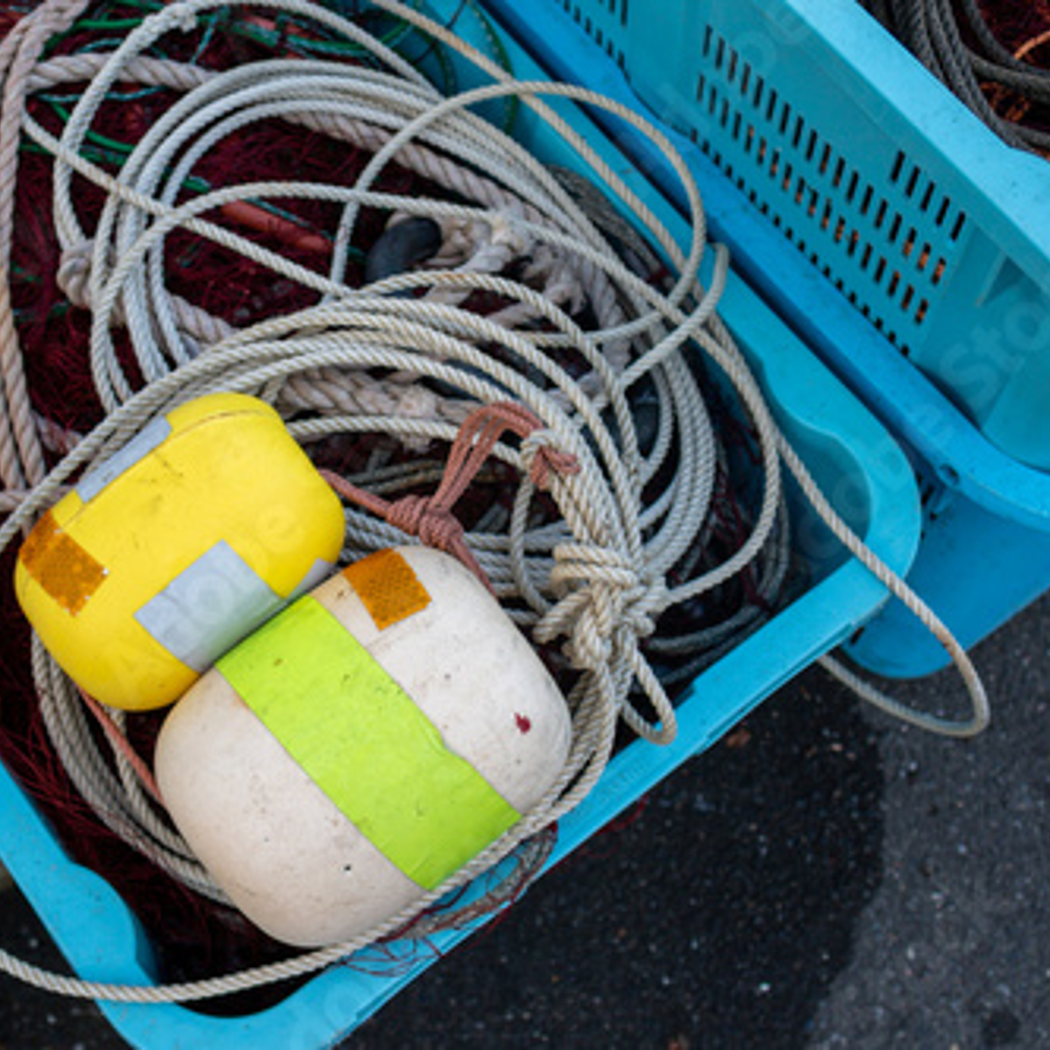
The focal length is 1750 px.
Measured in 3D, the distance from the spot at column 673, row 102 to the yellow float near column 178, row 550 is 50 centimeters.
The z-distance from the camera to the yellow float near column 178, row 550 is 86 centimeters.
The spot at column 48, row 468 has a depth from the camera of 106 centimeters.
Measured from the camera, the closer of the spot at column 944, row 121 and the spot at column 755, row 279 is the spot at column 944, row 121.
The direct distance between the spot at column 48, row 468 and the spot at column 755, row 279 works out to 46 centimeters.
In camera coordinates, the spot at column 673, row 102 has a depth of 114 centimeters.
